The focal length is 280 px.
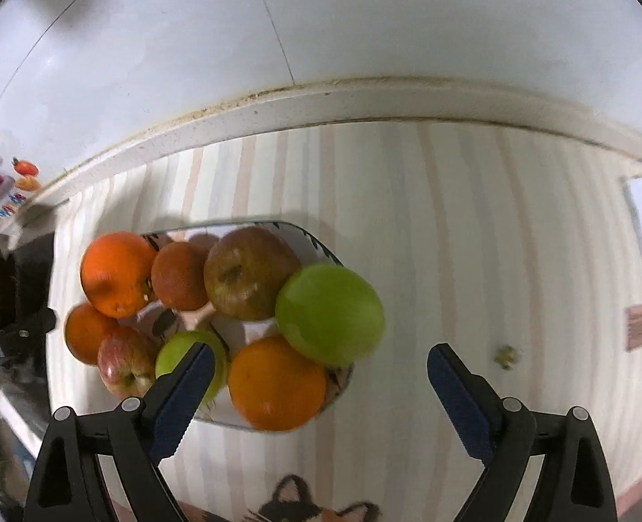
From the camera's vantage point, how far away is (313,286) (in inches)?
5.57

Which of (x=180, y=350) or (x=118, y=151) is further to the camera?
(x=118, y=151)

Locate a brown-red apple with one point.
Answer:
(250, 274)

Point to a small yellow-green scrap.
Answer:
[506, 357]

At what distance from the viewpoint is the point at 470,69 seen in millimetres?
180

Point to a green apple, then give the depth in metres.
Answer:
(329, 314), 0.134 metres

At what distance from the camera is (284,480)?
7.12 inches

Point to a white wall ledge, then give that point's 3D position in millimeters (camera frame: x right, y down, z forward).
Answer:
(367, 107), at (44, -146, 233)

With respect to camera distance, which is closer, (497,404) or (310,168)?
(497,404)

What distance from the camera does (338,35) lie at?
6.50 inches

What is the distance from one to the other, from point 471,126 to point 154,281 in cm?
31.9

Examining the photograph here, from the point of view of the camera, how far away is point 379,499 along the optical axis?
16.4 cm

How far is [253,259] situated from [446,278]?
5.68 inches

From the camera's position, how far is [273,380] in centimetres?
14.6

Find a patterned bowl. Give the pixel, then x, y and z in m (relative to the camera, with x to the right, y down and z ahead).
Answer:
[313,240], at (-0.005, -0.015, 0.197)

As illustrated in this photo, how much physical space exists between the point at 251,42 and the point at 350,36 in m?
0.079

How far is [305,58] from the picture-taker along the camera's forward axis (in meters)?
0.190

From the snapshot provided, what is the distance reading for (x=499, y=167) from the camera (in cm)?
21.4

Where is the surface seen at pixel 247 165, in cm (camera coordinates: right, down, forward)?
(-7.3, -9.5, 25.9)

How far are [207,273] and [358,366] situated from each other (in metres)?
0.127

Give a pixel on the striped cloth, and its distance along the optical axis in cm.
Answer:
(479,251), 20.1 cm

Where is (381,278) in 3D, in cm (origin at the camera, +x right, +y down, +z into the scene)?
(4.6, 1.3, 21.1)

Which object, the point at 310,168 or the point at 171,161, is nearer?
the point at 310,168
